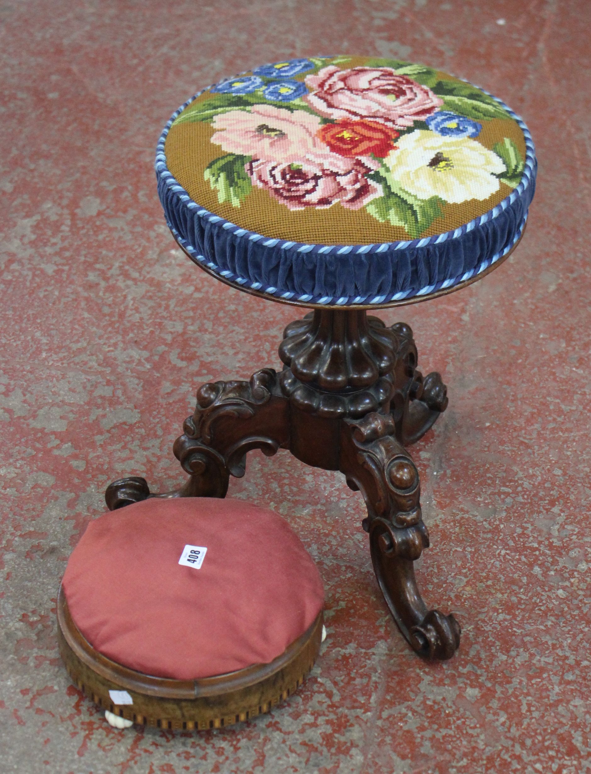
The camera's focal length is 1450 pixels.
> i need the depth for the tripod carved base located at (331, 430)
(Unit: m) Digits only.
1.57
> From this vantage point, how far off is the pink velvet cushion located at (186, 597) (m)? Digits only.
1.44
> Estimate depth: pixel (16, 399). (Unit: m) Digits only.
1.85
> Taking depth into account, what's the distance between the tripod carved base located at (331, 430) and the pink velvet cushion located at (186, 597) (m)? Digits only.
0.26
